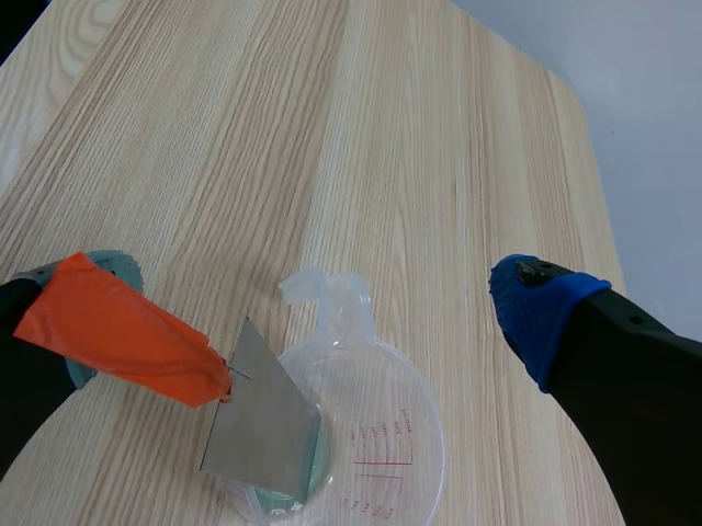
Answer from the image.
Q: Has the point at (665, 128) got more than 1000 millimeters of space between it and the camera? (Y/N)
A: N.
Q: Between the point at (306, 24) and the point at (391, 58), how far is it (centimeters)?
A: Roughly 9.4 centimeters.
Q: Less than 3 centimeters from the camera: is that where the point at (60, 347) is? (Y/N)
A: N.
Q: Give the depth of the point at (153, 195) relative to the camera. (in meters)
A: Roughly 0.266 meters.
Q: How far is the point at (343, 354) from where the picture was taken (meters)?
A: Roughly 0.203 meters.
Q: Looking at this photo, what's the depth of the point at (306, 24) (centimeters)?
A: Roughly 40.2 centimeters.
